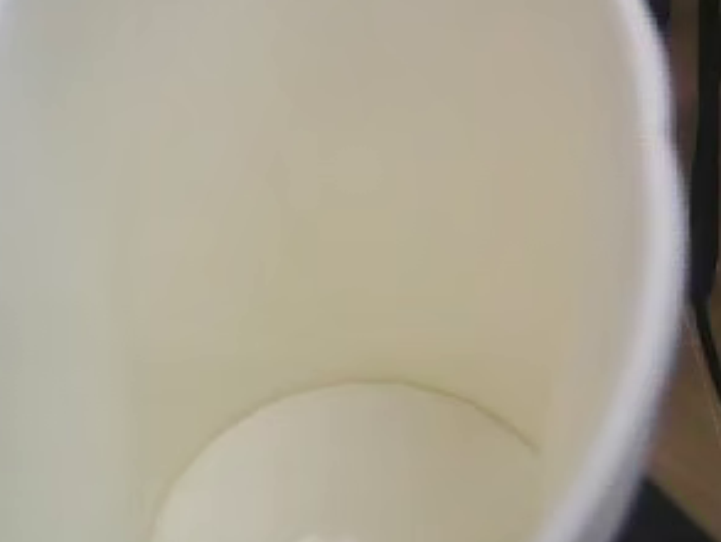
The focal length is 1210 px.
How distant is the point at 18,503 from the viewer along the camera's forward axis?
0.099 meters

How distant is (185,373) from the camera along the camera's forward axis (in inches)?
5.75

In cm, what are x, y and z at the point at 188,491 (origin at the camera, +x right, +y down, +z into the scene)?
(-2.2, 2.8, 15.3)

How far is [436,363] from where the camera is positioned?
15.5 cm

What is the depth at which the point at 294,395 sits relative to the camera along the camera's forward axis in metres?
0.161

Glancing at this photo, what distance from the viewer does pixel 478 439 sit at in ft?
0.509

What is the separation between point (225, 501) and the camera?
152mm

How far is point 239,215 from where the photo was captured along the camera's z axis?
137 millimetres

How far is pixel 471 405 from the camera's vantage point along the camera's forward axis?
15.8 cm

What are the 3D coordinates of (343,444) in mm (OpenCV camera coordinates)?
(-2, 22, 156)

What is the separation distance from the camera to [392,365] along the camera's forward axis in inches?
6.23

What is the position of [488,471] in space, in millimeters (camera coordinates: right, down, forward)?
(16, 25, 153)

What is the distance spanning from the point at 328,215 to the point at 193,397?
0.029 metres
